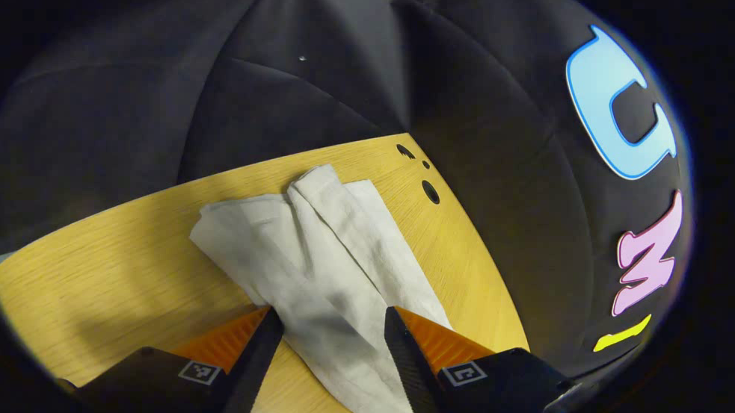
<question>How much distance separates the camera from the spot at pixel <227, 340>?
1) 0.134 m 2) 0.237 m 3) 0.076 m</question>
<answer>3) 0.076 m</answer>
<question>Which is further into the scene, the spot at pixel <436, 369> or the spot at pixel <237, 181>?
1) the spot at pixel <436, 369> 2) the spot at pixel <237, 181></question>
<answer>2) the spot at pixel <237, 181></answer>
<question>I need to know: is the spot at pixel <351, 90> nearer the camera than the spot at pixel <479, 103> is?
1) No 2) Yes</question>
<answer>1) No</answer>
